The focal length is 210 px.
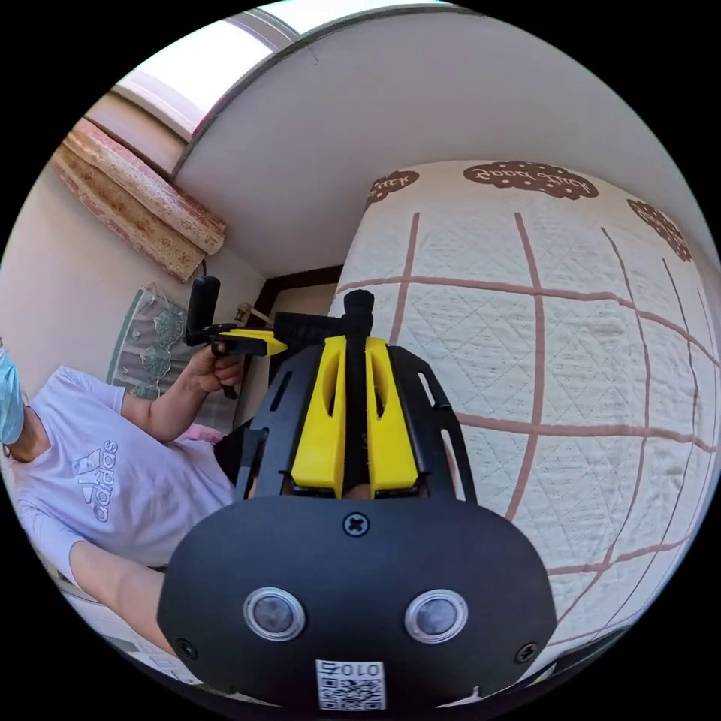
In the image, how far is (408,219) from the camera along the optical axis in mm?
372

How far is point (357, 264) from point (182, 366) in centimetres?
111.8

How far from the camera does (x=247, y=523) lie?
0.043 m

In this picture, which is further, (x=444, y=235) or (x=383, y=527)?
(x=444, y=235)

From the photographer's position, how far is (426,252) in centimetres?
32.7

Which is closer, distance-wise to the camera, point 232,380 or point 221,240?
point 232,380

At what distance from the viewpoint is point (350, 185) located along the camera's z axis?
24.12 inches

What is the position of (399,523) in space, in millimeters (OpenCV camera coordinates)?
(10, 40, 45)

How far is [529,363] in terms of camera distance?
0.713ft

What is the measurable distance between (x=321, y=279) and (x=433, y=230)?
1.202 metres

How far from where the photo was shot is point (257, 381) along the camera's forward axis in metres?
1.427

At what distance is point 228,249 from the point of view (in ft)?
3.854

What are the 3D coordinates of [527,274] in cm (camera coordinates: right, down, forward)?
(25.4, -14.2, 24.2)

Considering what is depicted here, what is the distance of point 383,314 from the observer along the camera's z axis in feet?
1.078

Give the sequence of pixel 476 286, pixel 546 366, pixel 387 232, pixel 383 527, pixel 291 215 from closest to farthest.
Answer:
1. pixel 383 527
2. pixel 546 366
3. pixel 476 286
4. pixel 387 232
5. pixel 291 215

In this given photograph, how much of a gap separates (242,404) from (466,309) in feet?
5.298

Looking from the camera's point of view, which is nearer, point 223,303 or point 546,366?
point 546,366

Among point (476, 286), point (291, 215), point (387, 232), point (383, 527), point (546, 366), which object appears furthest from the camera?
point (291, 215)

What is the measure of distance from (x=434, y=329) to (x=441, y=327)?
1.1 cm

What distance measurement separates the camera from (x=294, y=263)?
1.283 meters

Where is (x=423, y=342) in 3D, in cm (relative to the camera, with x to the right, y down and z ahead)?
(8.8, -3.6, 28.6)

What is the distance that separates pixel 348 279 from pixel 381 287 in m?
0.090

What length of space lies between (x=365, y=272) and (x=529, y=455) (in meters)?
0.397
